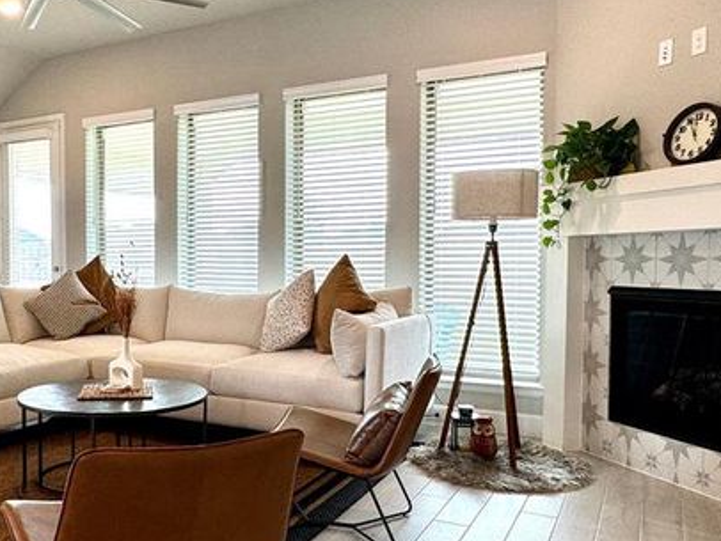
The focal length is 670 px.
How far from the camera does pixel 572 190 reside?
4.14m

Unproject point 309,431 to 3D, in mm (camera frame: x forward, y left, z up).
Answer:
(2969, 237, -717)

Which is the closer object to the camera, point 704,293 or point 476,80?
point 704,293

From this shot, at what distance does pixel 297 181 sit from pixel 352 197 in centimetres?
47

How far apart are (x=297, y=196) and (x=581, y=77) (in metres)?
2.00

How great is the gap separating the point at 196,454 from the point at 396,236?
140 inches

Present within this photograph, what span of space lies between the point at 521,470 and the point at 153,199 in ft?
11.7

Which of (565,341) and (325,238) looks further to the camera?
(325,238)

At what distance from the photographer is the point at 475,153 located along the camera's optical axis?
4679mm

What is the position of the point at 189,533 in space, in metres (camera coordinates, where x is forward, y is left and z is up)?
(1.45, 0.39, -0.59)

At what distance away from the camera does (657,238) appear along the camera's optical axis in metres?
3.86

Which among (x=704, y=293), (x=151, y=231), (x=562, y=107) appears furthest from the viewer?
(x=151, y=231)

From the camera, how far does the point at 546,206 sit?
424cm

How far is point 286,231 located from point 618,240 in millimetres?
2216

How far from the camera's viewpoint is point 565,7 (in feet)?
14.4

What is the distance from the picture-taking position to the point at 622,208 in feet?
12.7

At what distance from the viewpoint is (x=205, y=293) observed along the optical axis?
4.90 m

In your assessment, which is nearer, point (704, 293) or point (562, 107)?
point (704, 293)

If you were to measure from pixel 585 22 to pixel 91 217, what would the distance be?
4.09 m

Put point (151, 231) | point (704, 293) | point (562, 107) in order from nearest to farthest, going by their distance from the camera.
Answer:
point (704, 293)
point (562, 107)
point (151, 231)

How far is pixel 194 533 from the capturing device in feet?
4.77

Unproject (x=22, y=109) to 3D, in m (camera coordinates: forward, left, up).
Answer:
(6.05, 3.26, 1.57)

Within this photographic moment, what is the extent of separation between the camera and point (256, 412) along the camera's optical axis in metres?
3.85
